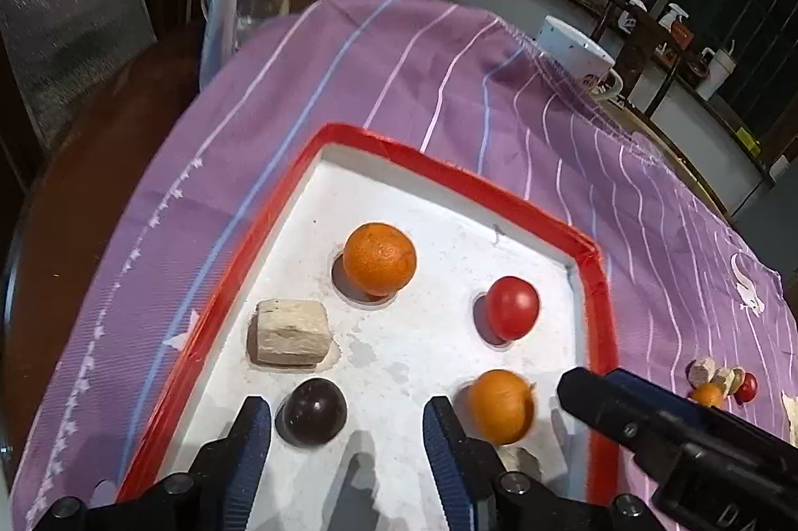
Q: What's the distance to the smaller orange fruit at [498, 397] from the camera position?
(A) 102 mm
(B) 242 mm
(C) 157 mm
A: C
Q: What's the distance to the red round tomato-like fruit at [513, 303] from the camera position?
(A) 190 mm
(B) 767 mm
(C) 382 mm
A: A
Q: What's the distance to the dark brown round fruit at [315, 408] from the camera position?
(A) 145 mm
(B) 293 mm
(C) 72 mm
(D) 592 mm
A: A
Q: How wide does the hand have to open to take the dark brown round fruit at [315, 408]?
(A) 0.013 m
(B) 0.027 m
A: B
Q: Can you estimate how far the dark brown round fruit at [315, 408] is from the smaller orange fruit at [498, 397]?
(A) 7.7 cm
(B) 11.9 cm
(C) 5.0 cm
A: A
